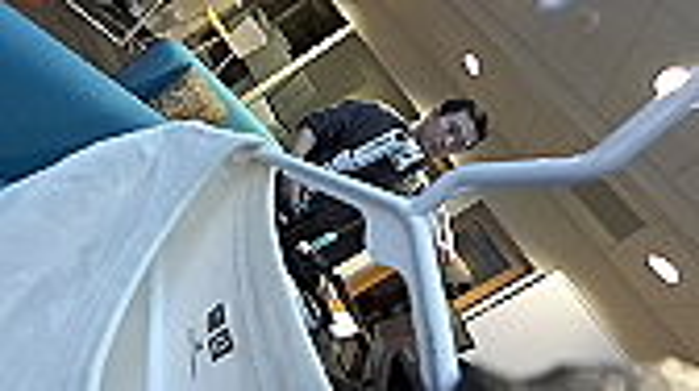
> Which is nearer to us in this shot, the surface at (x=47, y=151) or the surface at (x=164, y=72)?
The surface at (x=47, y=151)
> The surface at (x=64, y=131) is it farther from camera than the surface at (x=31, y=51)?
Yes
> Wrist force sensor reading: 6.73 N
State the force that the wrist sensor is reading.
6.73 N
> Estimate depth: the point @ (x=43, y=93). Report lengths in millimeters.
794mm
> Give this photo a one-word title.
Tilted
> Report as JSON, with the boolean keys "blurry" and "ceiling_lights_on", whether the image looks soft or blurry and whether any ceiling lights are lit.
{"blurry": true, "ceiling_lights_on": true}
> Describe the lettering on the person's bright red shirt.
The shirt is actually dark, with pale lettering across the chest.
